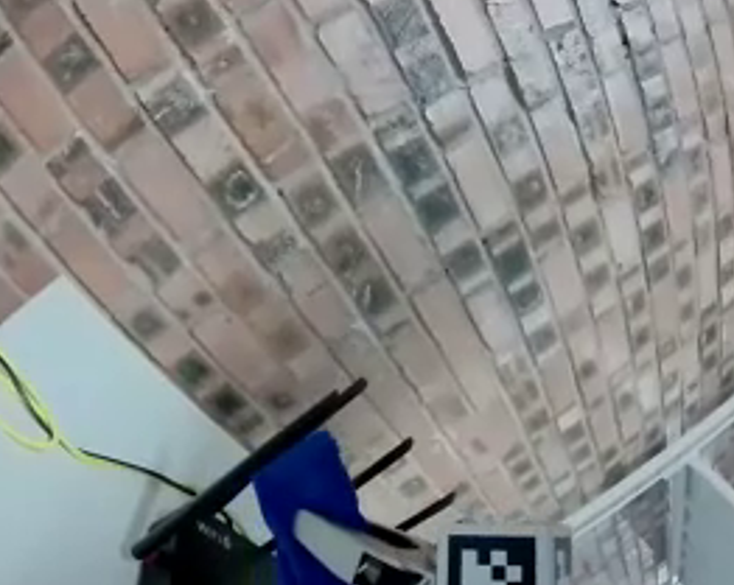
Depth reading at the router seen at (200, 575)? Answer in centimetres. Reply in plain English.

The estimated depth of the router seen at (200, 575) from the camera is 27.3cm.

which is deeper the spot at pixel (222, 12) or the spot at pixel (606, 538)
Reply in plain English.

Between the spot at pixel (222, 12) and the spot at pixel (606, 538), the greater distance from the camera belongs to the spot at pixel (606, 538).

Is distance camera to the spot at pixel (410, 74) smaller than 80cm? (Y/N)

Y

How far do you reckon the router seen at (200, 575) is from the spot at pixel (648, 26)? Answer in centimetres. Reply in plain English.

Taking depth into account, the router seen at (200, 575) and the spot at pixel (648, 26) are 81.7cm apart.

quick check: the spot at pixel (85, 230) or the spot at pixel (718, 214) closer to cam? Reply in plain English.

Out of the spot at pixel (85, 230) and the spot at pixel (718, 214), closest to the camera is the spot at pixel (85, 230).

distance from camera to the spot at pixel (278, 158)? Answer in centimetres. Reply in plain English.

From where the picture was taken, the spot at pixel (278, 158) is about 46.5cm away.

